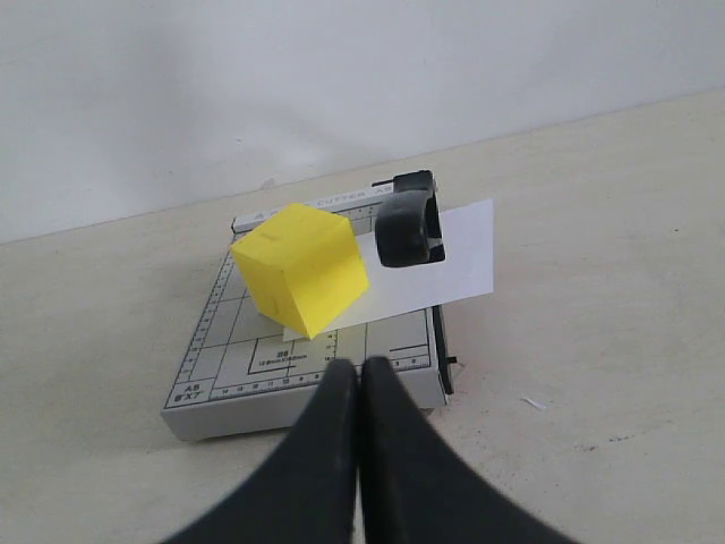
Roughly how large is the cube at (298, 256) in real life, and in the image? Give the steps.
Real size ≈ 8.2 cm
Edge pixels: (272, 218), (337, 315)
Size in the image = √((337 − 272)² + (315 − 218)²) = 117 px
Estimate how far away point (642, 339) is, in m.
0.35
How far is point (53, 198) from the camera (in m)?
0.71
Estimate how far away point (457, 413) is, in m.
0.34
